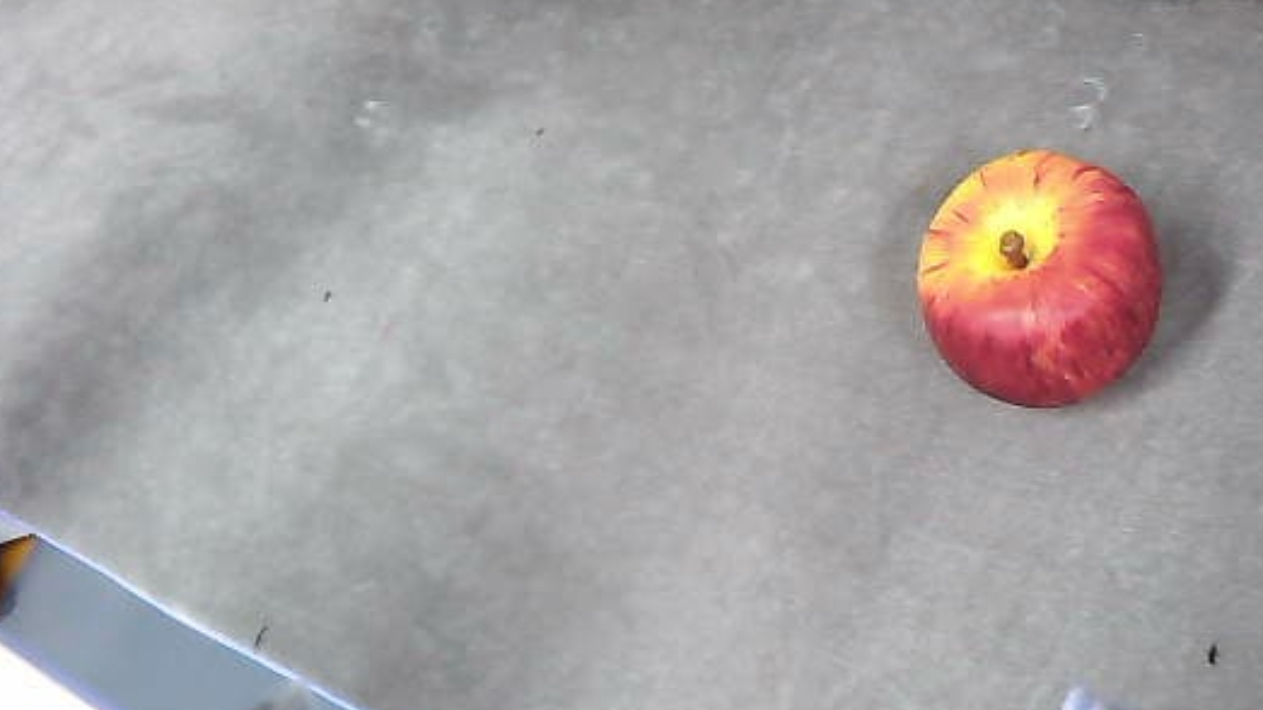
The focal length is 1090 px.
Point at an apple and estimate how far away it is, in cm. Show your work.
Position in the image: (1042, 271)
Edges: (1039, 150), (1039, 404)
Span in pixels = 404 - 150 = 254 px
Real span: about 7.3 cm
Distance from the camera = focal length * real span / span in pixels = 1090 * 7.3 / 254 = 31.3 cm
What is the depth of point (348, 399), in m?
0.470
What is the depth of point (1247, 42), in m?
0.378
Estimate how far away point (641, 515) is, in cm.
39.9
